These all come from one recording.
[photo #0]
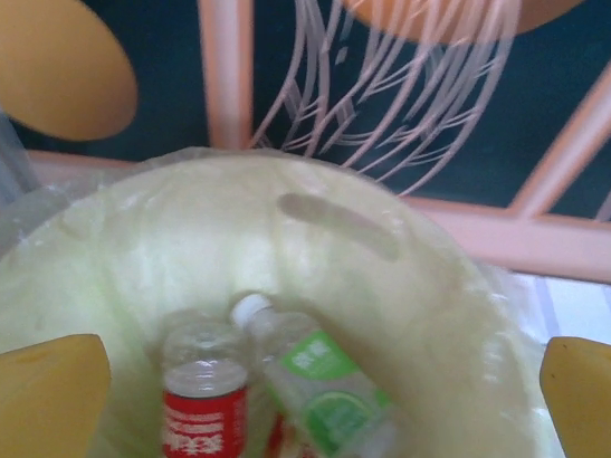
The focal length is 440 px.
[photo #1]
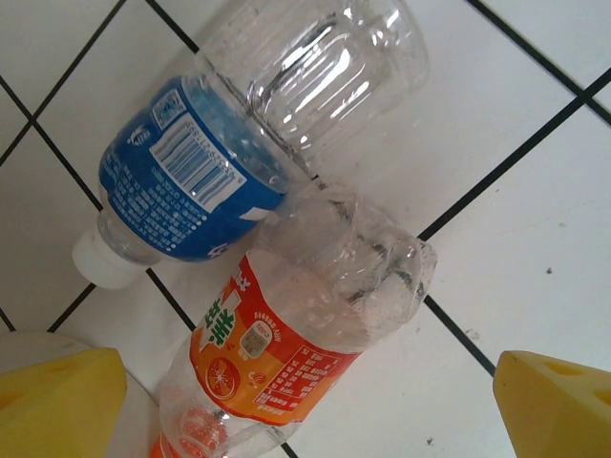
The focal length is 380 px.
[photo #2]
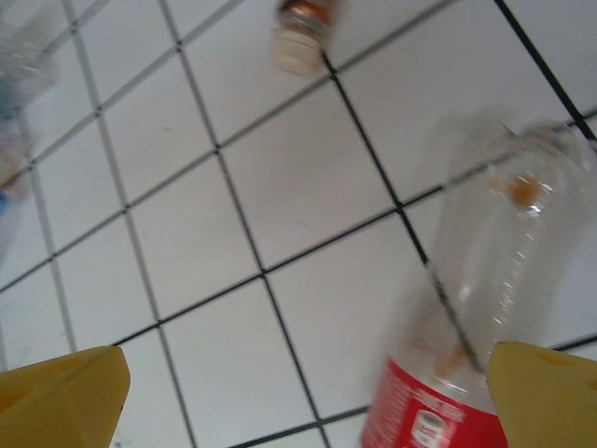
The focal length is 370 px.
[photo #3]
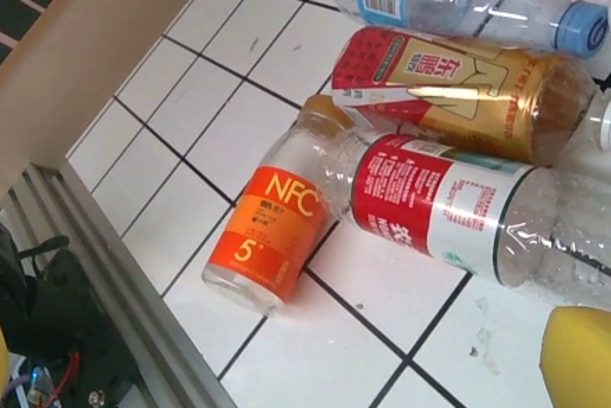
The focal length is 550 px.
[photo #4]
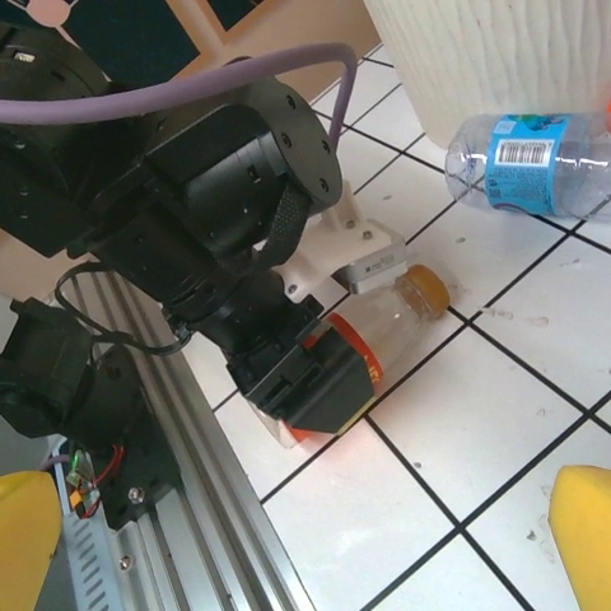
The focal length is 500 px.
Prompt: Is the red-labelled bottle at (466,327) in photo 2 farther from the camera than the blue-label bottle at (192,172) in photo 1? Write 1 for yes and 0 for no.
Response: 1

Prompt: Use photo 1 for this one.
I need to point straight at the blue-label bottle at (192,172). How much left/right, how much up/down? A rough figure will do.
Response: left 4 centimetres, then up 3 centimetres

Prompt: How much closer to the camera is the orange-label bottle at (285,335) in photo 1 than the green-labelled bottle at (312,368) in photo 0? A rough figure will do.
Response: 19 centimetres

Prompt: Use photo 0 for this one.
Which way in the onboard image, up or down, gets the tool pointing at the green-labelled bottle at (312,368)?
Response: down

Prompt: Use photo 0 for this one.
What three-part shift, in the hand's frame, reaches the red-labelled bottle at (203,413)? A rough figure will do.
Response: left 8 centimetres, then down 20 centimetres, then forward 14 centimetres

